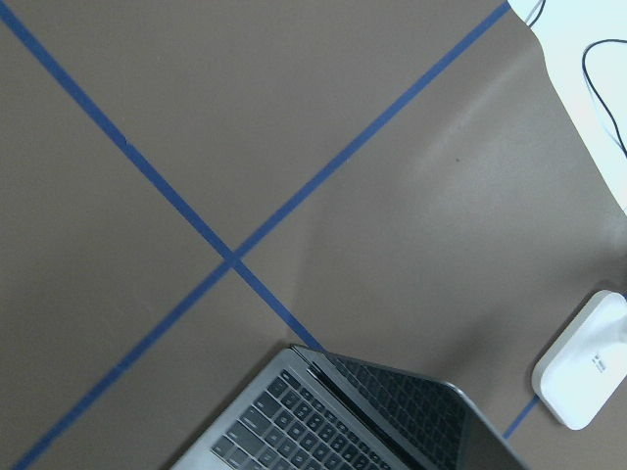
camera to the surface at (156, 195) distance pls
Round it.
Around 39 centimetres.
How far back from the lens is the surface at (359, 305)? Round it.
Around 46 centimetres.
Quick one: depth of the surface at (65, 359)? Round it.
Around 38 centimetres.
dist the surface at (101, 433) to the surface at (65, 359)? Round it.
Around 7 centimetres.
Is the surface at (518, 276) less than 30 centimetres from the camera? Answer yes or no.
No.
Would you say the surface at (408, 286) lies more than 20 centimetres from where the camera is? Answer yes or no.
Yes.
